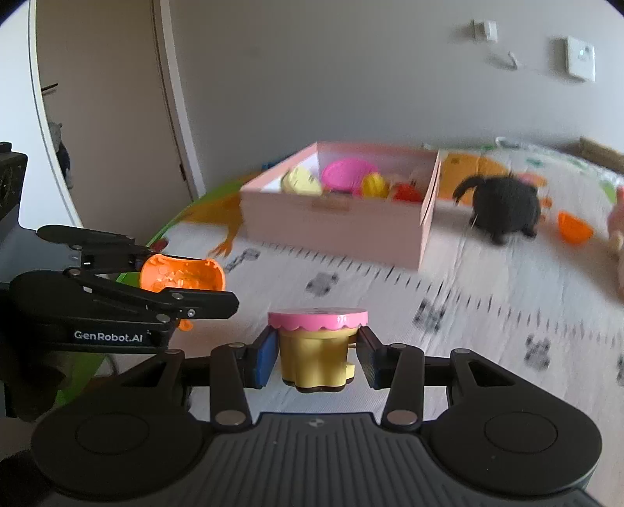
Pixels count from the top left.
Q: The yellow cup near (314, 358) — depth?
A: 113mm
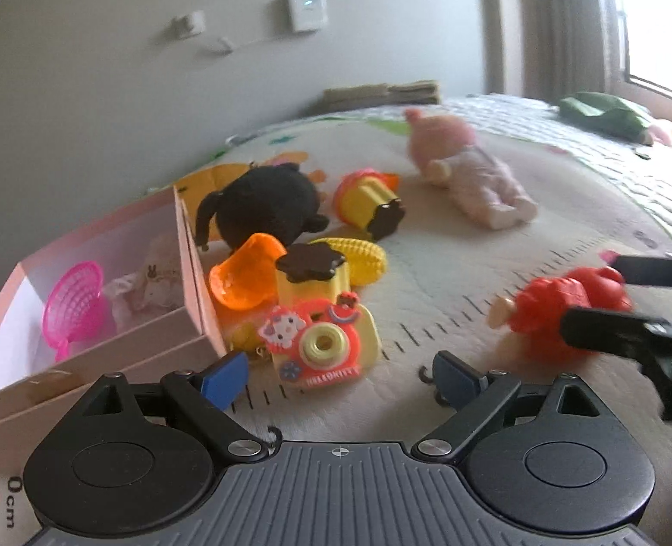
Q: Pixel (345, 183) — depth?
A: 270mm
